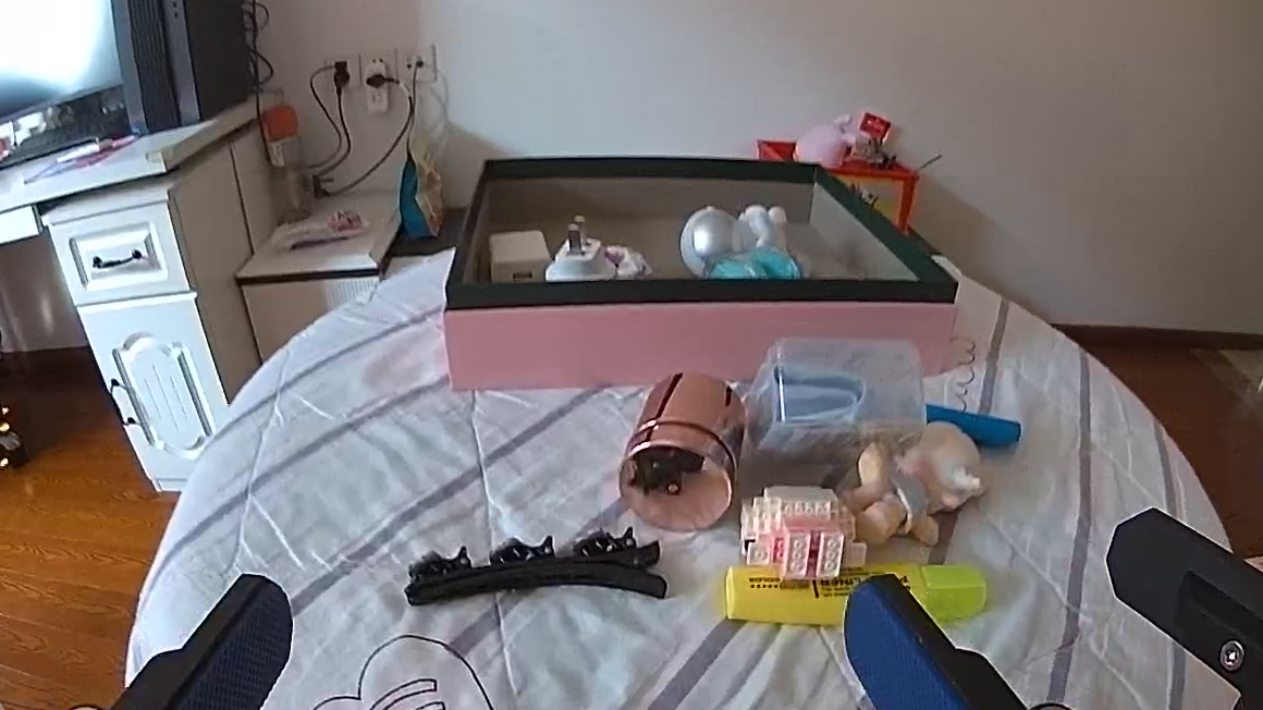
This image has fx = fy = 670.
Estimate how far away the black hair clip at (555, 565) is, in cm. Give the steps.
True size ≈ 9.0 cm
Edges: (410, 569), (655, 563)
Size in the image = sqrt((655 - 410)^2 + (569 - 563)^2) = 245 px
Depth = focal length * true size / size in the image = 670 * 9.0 / 245 = 24.6 cm
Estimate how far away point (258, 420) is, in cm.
32.4
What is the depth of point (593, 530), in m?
0.247
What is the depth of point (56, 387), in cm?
164.4
